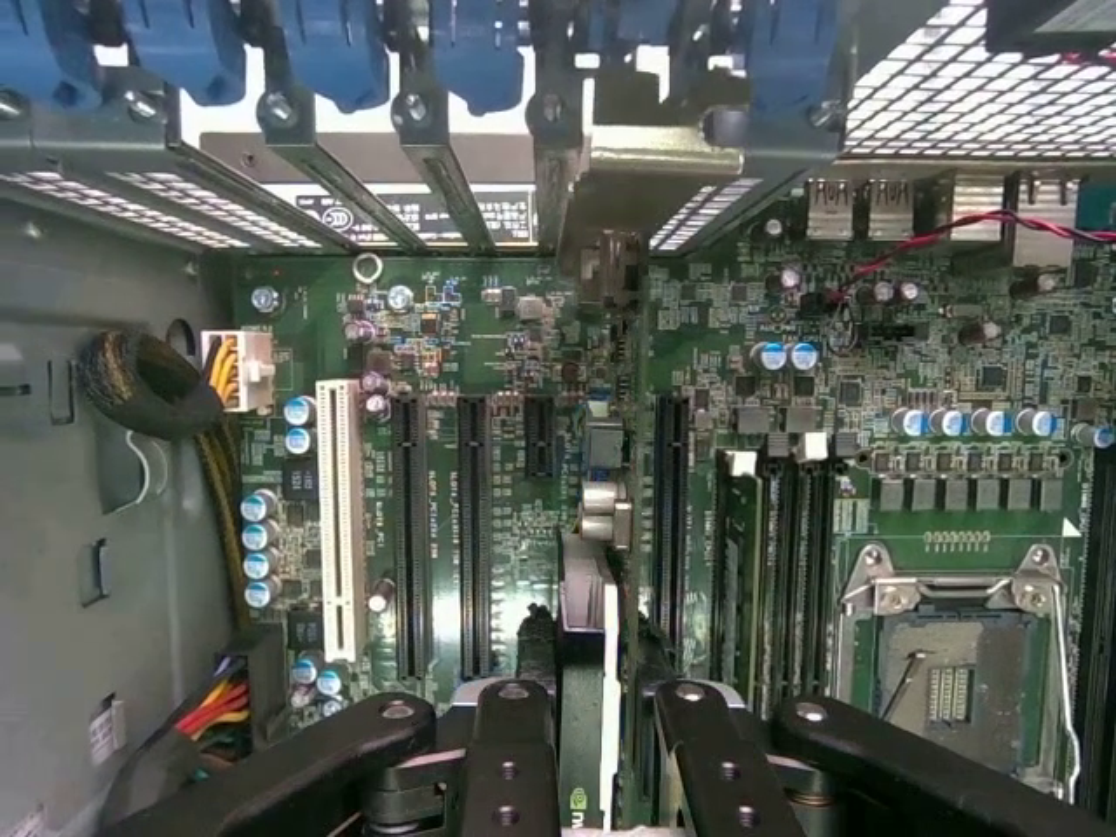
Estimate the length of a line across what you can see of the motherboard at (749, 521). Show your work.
Physical span ≈ 27.1 cm
Endpoints: (246, 549), (1090, 503)
Span in pixels = sqrt((1090 - 246)^2 + (549 - 503)^2) = 845 px
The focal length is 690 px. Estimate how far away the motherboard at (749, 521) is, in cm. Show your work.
Depth = focal length * physical span / span in pixels = 690 * 27.1 / 845 = 22.1 cm
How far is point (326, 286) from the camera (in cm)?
21.2
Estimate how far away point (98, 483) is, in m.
0.160
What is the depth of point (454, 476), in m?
0.217
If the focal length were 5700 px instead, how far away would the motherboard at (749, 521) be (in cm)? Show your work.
Depth = focal length * physical span / span in pixels = 5700 * 27.1 / 845 = 182.8 cm
